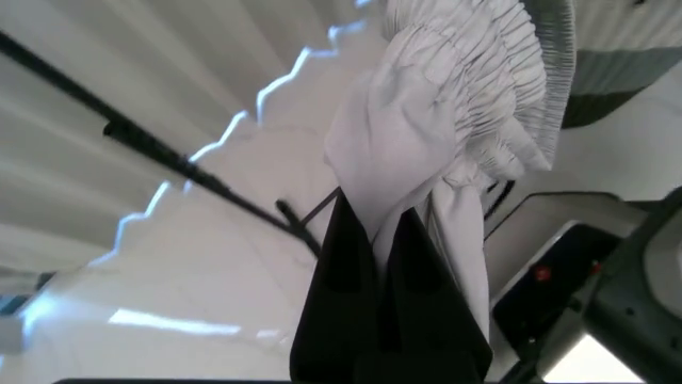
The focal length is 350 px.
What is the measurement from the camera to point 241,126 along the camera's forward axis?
4.736ft

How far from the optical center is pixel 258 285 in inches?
45.87

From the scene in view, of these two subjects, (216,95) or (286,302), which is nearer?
(286,302)

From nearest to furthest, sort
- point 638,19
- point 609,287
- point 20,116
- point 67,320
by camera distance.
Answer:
point 609,287
point 638,19
point 20,116
point 67,320

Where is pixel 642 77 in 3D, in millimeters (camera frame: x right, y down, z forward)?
(705, -271, 797)

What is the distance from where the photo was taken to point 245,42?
49.06 inches

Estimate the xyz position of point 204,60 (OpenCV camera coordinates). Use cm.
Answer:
(-46.0, -45.8, 118.2)

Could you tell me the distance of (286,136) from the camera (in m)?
1.357

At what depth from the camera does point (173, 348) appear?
3.884ft

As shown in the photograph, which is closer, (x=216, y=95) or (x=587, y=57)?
(x=587, y=57)

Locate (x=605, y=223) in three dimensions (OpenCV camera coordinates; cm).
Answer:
(52.7, 5.8, 67.7)

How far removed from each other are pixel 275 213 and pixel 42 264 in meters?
0.943

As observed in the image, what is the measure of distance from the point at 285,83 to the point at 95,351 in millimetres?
1266

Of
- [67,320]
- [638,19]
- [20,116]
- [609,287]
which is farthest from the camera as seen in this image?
[67,320]

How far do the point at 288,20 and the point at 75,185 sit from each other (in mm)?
958

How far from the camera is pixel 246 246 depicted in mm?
1234

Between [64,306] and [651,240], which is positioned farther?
[64,306]

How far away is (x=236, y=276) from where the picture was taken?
120.5cm

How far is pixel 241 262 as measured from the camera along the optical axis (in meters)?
1.218

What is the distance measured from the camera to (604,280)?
0.923 ft

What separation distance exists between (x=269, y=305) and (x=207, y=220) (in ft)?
1.423

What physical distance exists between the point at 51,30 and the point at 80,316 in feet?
3.500

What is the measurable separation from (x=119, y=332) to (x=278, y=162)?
86.5 cm
